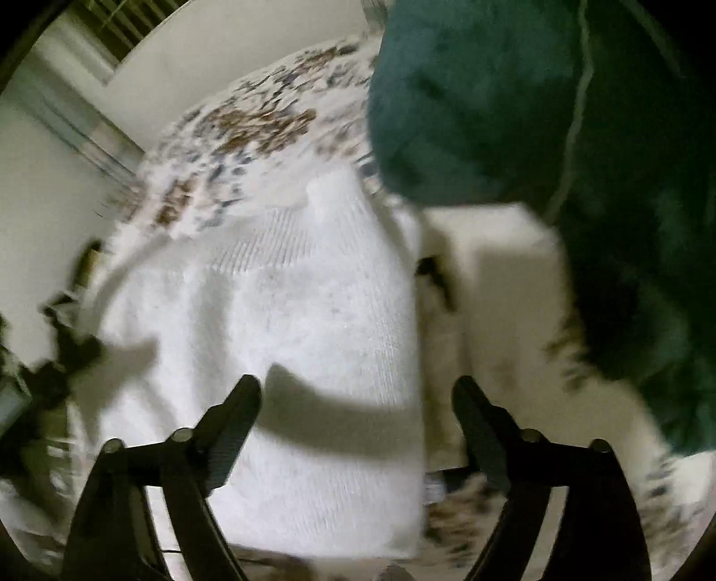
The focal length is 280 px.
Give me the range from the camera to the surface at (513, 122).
5.6 inches
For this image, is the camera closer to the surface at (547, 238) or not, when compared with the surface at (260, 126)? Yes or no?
yes
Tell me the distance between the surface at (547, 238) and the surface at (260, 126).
19.0 inches
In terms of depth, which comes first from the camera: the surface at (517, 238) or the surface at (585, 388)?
the surface at (585, 388)
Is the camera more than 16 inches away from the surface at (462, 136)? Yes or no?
no
